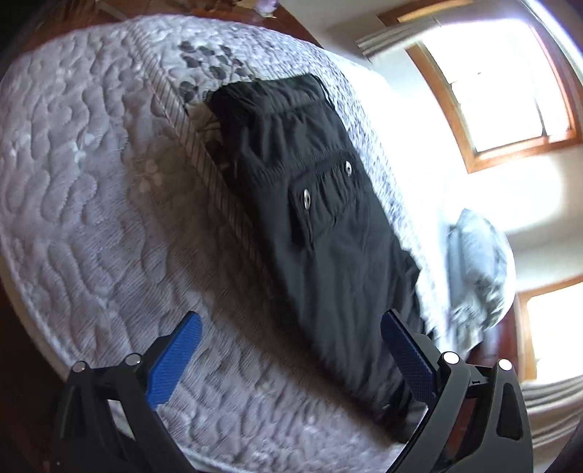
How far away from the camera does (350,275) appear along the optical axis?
0.666 ft

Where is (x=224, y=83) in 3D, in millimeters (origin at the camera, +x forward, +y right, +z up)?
(174, -68, 166)

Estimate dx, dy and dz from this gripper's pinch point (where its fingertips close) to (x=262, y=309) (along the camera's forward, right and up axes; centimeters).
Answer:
(4.8, -2.4, -1.5)

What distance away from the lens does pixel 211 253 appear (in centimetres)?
15.4

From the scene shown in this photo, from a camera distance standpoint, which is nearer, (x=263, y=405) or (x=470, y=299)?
(x=263, y=405)

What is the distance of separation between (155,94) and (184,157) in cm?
6.7

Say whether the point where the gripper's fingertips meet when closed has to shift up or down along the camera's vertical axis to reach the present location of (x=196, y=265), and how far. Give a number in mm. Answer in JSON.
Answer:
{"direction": "up", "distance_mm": 24}

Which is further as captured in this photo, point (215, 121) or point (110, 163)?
point (215, 121)

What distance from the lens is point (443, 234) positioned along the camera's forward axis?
1.173 m

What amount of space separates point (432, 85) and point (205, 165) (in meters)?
2.063

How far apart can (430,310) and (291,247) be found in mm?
758

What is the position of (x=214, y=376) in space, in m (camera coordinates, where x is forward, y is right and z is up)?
(0.134, -0.055, -0.090)

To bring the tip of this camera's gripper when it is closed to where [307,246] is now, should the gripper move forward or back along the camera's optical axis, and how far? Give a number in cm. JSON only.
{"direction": "forward", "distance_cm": 2.2}

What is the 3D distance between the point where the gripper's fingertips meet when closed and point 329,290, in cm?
5.2

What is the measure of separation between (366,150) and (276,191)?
0.411 metres

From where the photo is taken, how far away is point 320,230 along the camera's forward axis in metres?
0.166

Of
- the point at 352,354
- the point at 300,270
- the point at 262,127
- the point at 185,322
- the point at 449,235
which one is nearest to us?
the point at 185,322

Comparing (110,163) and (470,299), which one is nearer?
(110,163)

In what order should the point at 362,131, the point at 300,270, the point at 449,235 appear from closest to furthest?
the point at 300,270 → the point at 362,131 → the point at 449,235

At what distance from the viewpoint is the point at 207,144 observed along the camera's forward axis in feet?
0.520

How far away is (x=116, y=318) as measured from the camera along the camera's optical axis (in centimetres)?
9.5

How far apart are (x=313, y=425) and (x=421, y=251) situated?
0.690 m

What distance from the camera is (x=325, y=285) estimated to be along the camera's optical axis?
16.8cm

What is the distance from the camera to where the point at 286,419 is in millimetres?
169

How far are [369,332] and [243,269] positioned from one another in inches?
5.91

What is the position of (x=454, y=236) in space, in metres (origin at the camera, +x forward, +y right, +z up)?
(1.202, 1.075, 0.081)

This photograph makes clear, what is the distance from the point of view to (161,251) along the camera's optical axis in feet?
0.414
